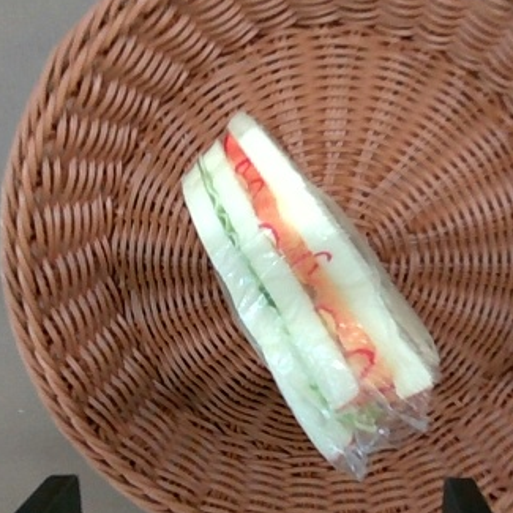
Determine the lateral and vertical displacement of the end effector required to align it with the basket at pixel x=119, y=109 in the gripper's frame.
You'd move 0.074 metres to the left and 0.114 metres up.
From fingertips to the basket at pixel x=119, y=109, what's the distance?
It's 0.190 metres.
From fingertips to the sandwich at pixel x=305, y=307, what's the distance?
It's 0.075 metres.
